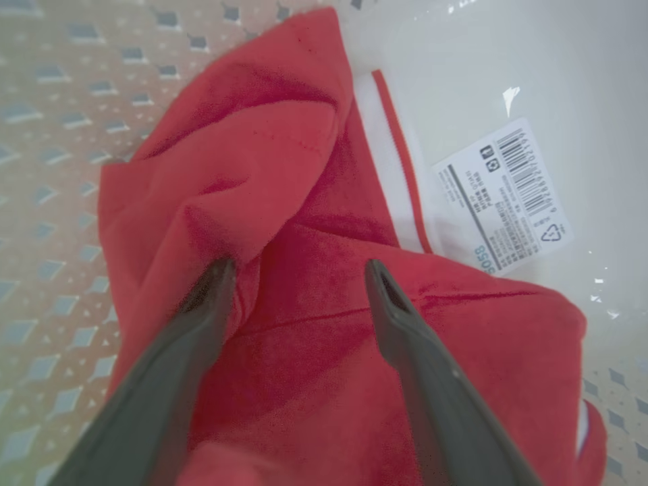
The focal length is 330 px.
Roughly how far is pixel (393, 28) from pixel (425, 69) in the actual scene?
2.6 cm
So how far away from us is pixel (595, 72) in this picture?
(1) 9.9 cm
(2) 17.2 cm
(2) 17.2 cm
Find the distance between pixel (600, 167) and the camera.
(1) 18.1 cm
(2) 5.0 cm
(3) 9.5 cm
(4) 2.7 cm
(1) 18.1 cm
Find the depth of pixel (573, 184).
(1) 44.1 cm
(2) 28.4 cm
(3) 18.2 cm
(3) 18.2 cm
